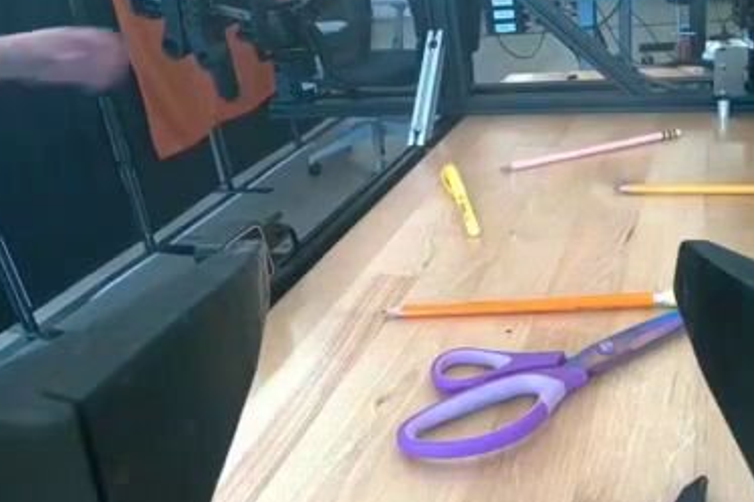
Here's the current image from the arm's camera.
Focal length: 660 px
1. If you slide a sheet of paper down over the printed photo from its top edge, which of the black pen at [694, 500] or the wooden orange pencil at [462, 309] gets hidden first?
the wooden orange pencil
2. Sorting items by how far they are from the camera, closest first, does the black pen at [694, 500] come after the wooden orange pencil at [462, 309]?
no
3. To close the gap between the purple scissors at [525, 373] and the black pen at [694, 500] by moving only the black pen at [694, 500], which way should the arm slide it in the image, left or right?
left
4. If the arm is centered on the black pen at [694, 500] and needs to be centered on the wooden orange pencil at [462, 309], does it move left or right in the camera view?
left
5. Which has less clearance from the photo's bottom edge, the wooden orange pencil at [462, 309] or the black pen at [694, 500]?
the black pen
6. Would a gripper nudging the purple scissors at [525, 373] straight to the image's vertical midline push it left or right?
left
